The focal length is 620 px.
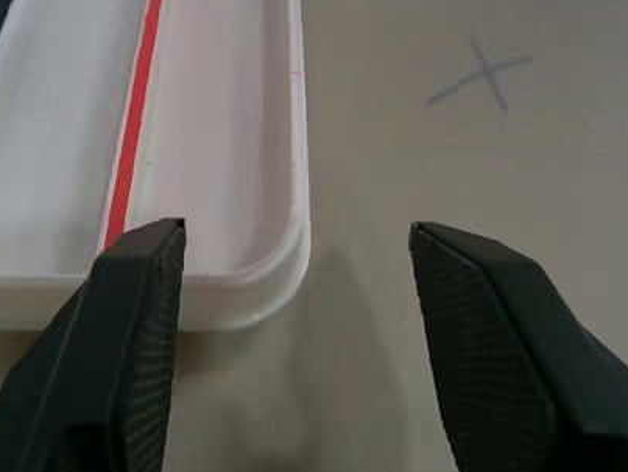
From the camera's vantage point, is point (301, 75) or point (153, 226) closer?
point (153, 226)

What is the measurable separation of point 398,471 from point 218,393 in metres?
0.034

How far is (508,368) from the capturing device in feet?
0.231

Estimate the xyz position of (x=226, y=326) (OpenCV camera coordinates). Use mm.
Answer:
(-16, 16, 111)

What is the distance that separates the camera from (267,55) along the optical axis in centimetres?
16.1

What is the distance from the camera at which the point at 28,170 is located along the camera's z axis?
143mm

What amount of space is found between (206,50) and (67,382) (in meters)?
0.127

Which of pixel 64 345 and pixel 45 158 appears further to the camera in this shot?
pixel 45 158

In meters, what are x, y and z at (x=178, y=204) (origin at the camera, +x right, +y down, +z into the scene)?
(-0.031, -0.007, 0.137)

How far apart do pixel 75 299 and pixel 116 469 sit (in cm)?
2.2

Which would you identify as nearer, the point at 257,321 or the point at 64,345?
the point at 64,345

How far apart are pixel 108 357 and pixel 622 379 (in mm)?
52

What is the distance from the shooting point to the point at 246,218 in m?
0.135

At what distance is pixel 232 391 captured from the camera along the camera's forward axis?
114 millimetres

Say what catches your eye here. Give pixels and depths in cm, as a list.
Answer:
- faint grey pencilled cross (480, 77): 16.4 cm

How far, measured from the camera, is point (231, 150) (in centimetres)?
14.8

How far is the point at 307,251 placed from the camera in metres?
0.118

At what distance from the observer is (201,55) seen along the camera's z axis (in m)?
0.168
